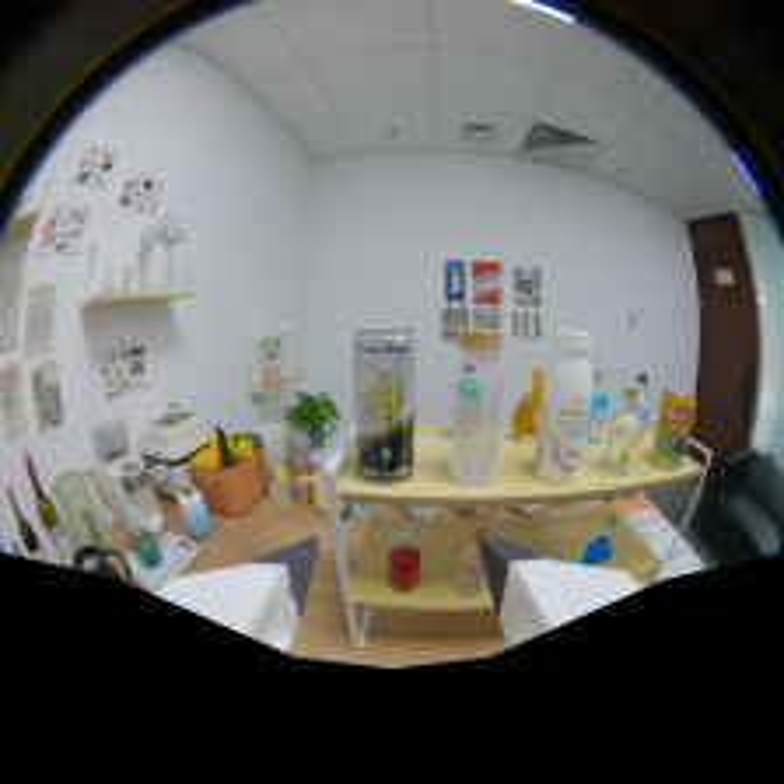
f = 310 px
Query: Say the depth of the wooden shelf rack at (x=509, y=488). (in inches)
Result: It's about 10.5 inches away.
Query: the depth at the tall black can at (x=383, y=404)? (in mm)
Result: Estimated at 259 millimeters.
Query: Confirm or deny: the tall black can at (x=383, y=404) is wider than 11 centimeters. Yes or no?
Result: No
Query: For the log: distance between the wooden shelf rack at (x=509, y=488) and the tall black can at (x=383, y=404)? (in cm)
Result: I'd say 14.4 centimeters.
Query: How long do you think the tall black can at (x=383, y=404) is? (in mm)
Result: Roughly 132 millimeters.
